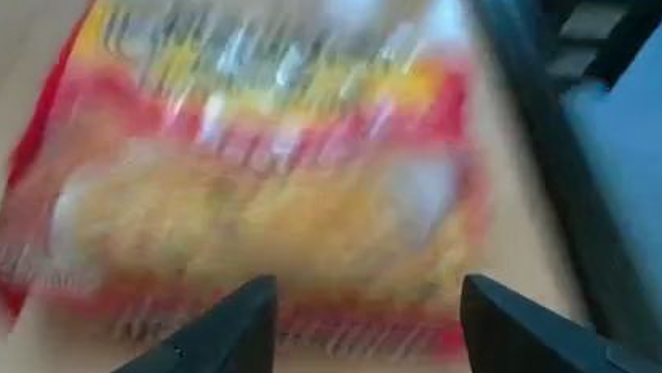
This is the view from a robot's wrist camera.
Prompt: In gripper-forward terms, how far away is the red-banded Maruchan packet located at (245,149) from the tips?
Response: About 41mm

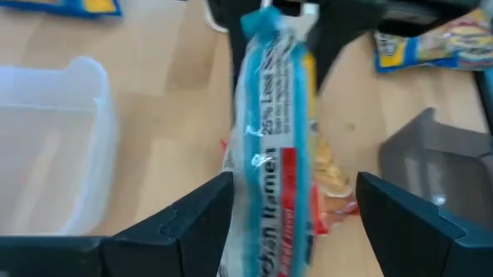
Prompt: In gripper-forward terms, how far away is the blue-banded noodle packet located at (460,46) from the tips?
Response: About 342mm

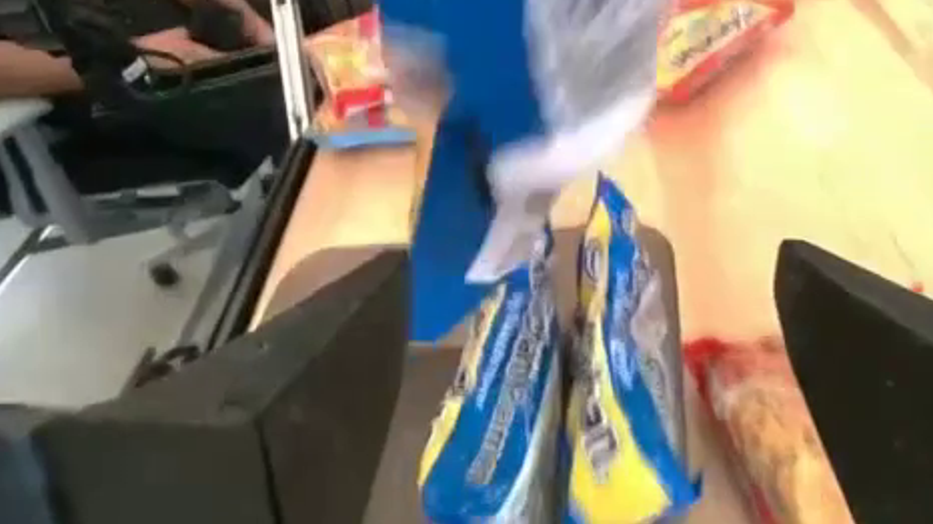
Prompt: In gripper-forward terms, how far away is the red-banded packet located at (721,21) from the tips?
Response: About 417mm

